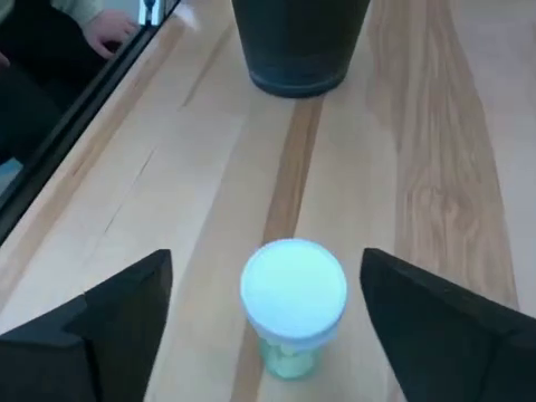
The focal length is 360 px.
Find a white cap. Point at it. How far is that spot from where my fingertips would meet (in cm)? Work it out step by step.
Where the fingertips would meet: at (269, 265), depth ≈ 10.9 cm
White cap: at (293, 283), depth ≈ 8.9 cm
Forward = object depth - fingertip depth = 8.9 - 10.9 = -2.0 cm
Right of the fingertips ≈ 0.4 cm
Down from the fingertips ≈ 0.1 cm
Total distance = sqrt(forward^2 + right^2 + down^2) = sqrt((-2.0)^2 + 0.4^2 + 0.1^2) = 2.0 cm
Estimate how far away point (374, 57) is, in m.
0.241
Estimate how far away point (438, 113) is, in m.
0.203
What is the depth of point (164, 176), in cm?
19.7
